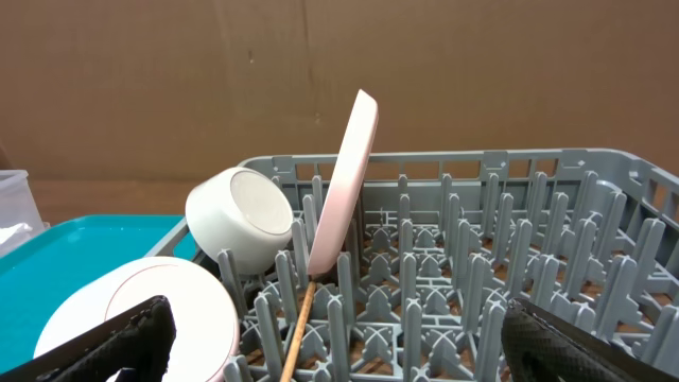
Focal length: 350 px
Input: Camera distance of the spot at x=525, y=134?
Output: 54.5 centimeters
Input: Camera distance of the chopstick at x=299, y=329?
Output: 29.4 centimeters
Input: Camera distance of the plate at x=350, y=175?
Output: 26.0 centimeters
